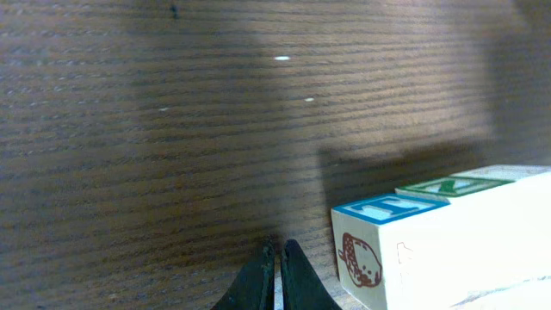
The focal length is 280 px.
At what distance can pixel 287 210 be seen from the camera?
101 mm

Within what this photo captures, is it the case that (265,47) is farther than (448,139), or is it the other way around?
(448,139)

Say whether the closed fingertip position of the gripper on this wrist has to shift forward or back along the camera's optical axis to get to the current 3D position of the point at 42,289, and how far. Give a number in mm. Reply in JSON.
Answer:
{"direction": "back", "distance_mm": 17}

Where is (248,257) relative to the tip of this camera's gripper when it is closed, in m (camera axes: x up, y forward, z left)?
(-0.002, 0.001, 0.009)

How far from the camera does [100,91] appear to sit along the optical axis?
8.3cm

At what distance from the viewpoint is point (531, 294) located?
0.418 ft

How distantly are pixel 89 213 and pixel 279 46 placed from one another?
0.267 ft

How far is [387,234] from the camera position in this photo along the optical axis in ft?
0.246

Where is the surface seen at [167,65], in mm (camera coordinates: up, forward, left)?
(29, 89, 35)

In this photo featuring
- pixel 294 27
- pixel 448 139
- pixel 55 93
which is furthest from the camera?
pixel 448 139

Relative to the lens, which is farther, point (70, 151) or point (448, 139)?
point (448, 139)

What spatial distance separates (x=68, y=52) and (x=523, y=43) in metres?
0.198

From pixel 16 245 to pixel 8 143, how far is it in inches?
1.11

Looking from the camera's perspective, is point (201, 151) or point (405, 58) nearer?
point (201, 151)

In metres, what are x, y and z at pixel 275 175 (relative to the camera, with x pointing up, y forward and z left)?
(-0.007, 0.099, 0.001)

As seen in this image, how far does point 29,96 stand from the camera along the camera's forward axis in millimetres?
77

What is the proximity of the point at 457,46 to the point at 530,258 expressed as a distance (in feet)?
0.300

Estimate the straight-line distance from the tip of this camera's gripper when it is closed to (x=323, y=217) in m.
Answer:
0.023

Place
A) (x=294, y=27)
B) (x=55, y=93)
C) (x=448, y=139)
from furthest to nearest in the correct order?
(x=448, y=139) → (x=294, y=27) → (x=55, y=93)

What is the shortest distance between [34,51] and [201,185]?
0.060 m

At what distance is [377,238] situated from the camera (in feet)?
0.247

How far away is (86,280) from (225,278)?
41 millimetres

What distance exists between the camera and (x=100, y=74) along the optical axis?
0.083 metres

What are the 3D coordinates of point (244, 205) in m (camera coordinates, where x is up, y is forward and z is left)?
(-0.017, 0.096, 0.011)

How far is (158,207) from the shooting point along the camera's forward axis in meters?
0.087

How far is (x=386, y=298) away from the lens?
0.075m

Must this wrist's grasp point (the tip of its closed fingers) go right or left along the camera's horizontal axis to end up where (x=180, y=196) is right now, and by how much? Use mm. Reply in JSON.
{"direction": "left", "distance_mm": 30}
